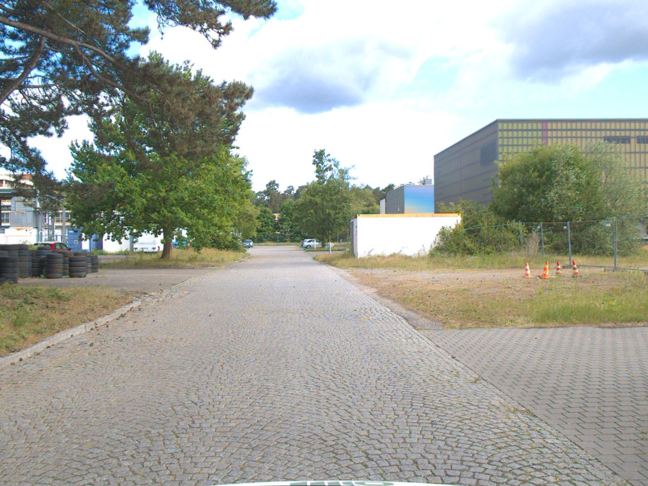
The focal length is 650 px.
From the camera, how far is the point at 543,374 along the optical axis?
7463 millimetres

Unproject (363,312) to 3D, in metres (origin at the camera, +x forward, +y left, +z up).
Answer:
(13.47, -0.81, -1.35)

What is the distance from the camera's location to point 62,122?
2030 centimetres

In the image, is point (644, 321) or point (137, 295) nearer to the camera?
point (644, 321)

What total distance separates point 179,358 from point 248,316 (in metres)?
4.59

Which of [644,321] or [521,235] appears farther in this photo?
[521,235]

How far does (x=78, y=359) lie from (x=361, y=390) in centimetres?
425

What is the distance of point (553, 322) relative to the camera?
11.5 meters

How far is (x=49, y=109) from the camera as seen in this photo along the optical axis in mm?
20272

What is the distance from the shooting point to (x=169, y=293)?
18.8 meters

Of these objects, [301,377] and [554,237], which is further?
[554,237]

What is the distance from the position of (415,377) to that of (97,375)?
369cm

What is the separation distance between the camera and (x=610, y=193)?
3987 centimetres

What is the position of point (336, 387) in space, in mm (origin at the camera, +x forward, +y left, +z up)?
(6761, -133, -1418)

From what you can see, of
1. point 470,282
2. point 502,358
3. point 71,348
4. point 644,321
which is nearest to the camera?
point 502,358

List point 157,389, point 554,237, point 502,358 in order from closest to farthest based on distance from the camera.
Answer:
point 157,389
point 502,358
point 554,237

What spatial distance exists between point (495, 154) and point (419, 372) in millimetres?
48536

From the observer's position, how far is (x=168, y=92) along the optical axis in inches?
615

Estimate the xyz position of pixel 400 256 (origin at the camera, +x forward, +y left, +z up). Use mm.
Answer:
(36144, -4224, -703)

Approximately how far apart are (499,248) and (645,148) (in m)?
24.2

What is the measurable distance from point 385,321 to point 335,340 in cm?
233

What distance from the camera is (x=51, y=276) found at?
1005 inches

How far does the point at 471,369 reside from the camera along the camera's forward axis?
7.91 m
